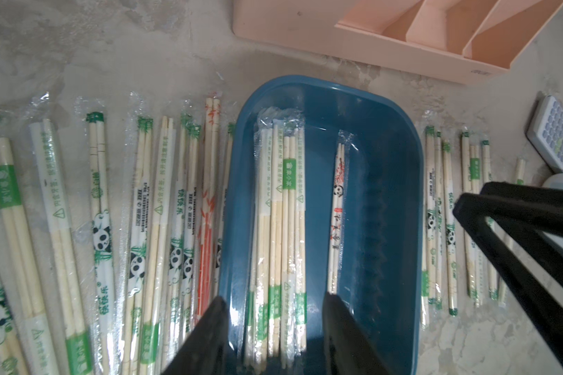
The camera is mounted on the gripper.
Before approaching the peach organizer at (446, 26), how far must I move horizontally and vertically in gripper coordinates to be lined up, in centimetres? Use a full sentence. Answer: In gripper coordinates, pointing the fingers straight at the peach organizer at (446, 26) calls for a shift of 18.7 cm to the right and 11.1 cm up.
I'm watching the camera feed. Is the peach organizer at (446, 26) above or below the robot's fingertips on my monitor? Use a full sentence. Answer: In the shot, the peach organizer at (446, 26) is above the robot's fingertips.
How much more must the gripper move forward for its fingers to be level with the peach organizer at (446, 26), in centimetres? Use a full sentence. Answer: Along where the gripper points, the separation between its tips and the peach organizer at (446, 26) is 23.9 cm.
